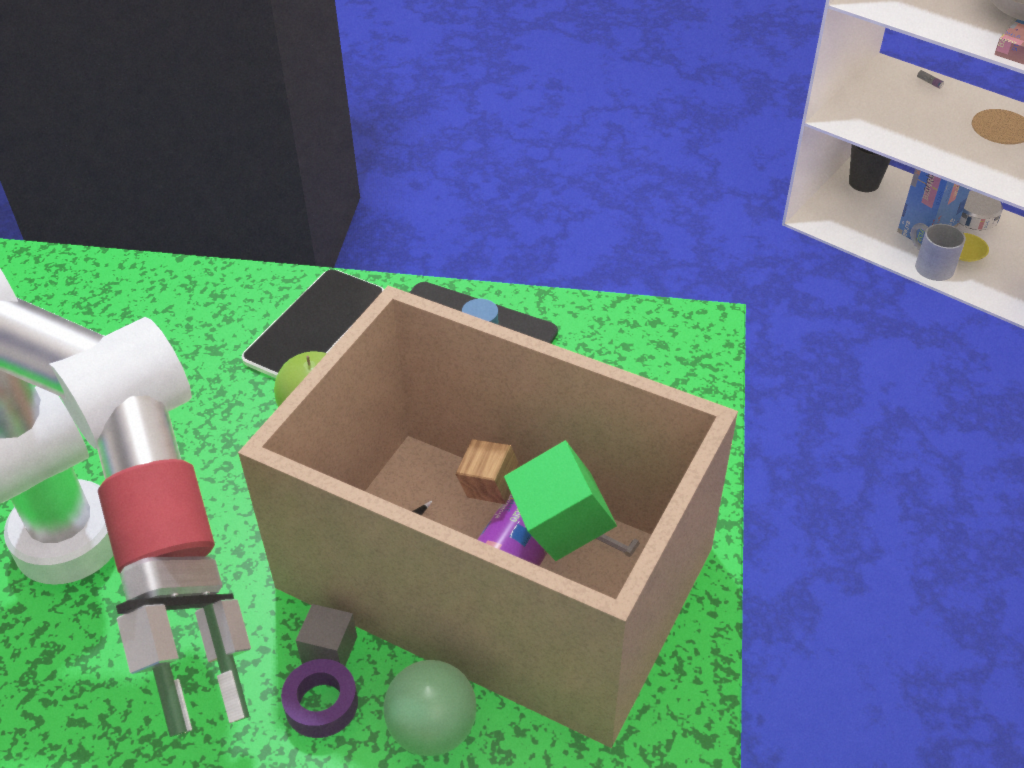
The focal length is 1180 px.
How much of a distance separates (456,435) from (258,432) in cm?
22.5

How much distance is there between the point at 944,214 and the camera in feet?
7.061

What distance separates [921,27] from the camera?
73.37 inches

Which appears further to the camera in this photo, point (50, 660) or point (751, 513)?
point (751, 513)

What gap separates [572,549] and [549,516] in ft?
0.170

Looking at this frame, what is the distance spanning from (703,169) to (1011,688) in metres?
1.192

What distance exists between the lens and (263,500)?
866 mm

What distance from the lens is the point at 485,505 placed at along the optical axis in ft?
3.317

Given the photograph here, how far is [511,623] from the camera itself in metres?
0.809

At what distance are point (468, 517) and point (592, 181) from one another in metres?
1.454

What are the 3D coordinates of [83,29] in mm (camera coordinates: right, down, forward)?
(-643, -532, 1770)

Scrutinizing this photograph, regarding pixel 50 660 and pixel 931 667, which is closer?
pixel 50 660

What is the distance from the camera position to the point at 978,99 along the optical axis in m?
2.123

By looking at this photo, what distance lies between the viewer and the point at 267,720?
0.878m

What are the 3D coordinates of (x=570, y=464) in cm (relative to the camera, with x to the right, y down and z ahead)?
(4.4, 6.0, 88.2)

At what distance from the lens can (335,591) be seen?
2.982ft

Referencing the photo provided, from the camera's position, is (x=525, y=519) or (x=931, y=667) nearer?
(x=525, y=519)
